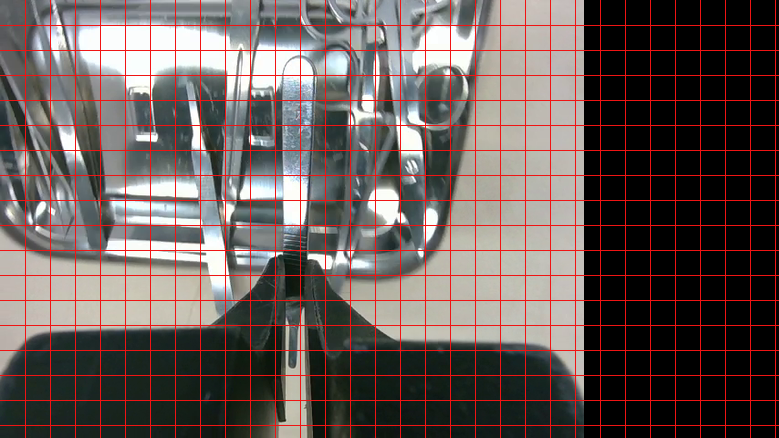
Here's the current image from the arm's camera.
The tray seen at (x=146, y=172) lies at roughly 0.187 meters from the camera.
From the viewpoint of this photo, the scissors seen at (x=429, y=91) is 0.156 meters away.
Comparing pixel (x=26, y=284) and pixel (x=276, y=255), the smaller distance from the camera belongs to pixel (x=276, y=255).
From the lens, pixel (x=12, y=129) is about 0.181 meters away.
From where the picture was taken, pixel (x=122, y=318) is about 0.231 meters away.
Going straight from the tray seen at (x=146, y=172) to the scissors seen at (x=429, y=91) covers 0.143 meters.
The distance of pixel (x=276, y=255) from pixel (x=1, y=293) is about 0.189 meters.
